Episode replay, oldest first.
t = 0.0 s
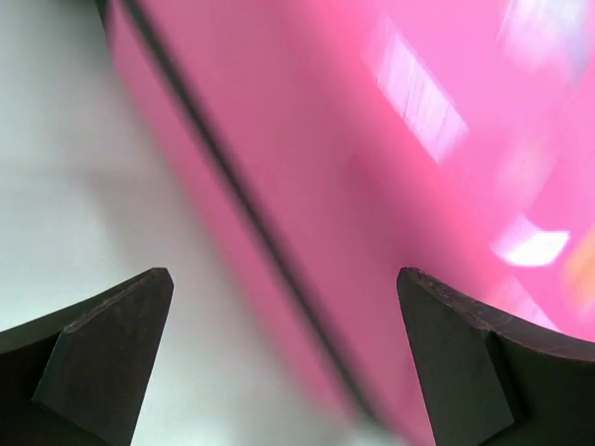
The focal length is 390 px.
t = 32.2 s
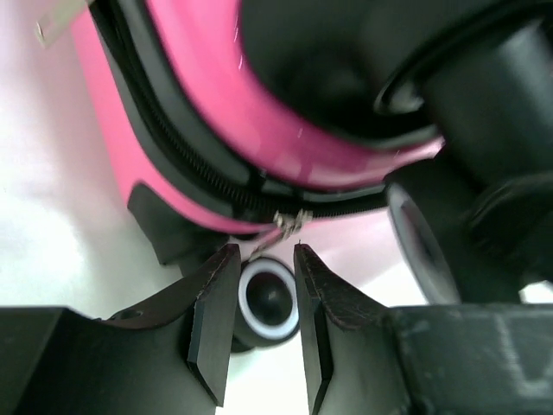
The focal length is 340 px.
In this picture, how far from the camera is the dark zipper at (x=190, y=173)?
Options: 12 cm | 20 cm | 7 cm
12 cm
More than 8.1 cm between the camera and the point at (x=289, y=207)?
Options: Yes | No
Yes
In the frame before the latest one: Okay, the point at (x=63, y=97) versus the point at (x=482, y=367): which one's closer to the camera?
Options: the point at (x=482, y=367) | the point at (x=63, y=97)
the point at (x=482, y=367)
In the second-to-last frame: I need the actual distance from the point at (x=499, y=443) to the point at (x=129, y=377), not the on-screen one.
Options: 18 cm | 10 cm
10 cm
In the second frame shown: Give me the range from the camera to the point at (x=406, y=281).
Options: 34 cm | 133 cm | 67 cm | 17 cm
34 cm
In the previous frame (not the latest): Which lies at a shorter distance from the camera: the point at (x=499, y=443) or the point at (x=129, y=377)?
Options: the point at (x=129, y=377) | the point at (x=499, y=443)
the point at (x=499, y=443)
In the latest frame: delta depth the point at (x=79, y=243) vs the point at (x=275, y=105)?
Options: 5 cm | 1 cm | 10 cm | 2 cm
10 cm
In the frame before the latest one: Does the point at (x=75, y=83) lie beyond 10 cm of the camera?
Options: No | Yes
Yes
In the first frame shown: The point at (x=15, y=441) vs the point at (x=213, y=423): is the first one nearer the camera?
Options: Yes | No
Yes
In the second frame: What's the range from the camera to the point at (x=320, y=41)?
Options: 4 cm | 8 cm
8 cm
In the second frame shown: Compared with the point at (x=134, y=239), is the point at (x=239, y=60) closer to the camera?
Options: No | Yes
Yes
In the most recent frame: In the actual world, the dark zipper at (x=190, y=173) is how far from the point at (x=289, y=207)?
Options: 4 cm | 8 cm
4 cm
